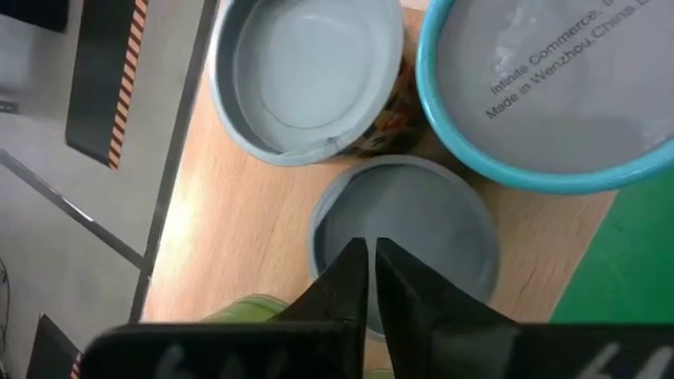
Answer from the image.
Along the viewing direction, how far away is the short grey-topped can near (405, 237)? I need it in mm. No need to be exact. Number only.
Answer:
117
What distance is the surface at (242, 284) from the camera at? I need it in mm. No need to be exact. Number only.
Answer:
181
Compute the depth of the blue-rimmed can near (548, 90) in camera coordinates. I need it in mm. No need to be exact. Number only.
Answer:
76
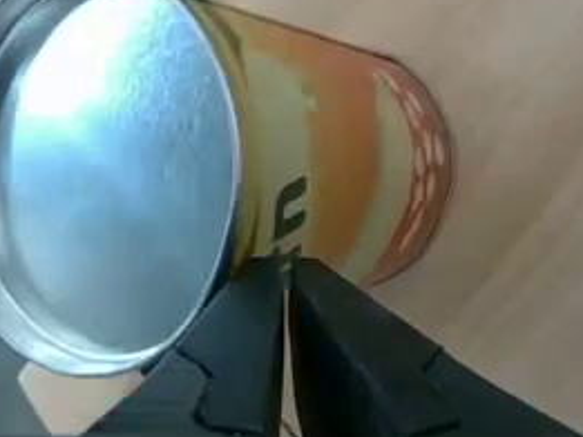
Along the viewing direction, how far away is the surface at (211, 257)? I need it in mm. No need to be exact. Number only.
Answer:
121
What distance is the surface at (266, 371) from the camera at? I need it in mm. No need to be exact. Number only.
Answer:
71
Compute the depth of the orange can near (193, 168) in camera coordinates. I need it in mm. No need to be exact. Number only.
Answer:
121
